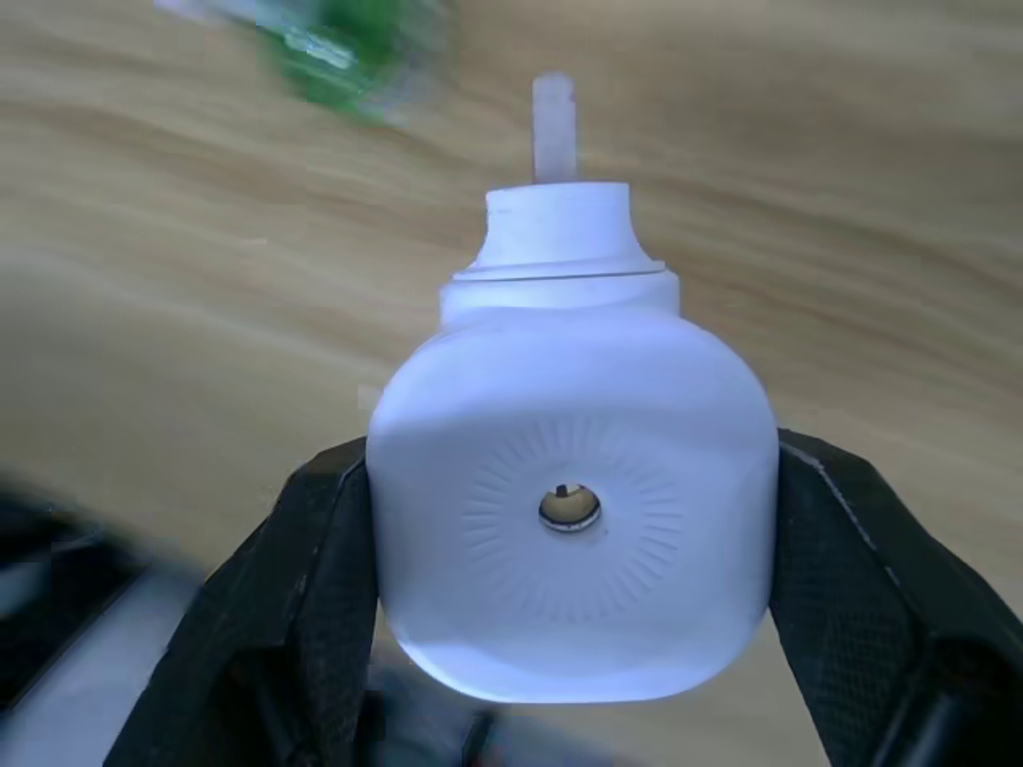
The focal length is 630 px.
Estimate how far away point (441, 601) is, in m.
0.087
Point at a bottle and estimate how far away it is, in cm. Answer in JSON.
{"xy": [573, 446], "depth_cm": 8.1}
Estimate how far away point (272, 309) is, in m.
0.199
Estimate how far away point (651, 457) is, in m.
0.081
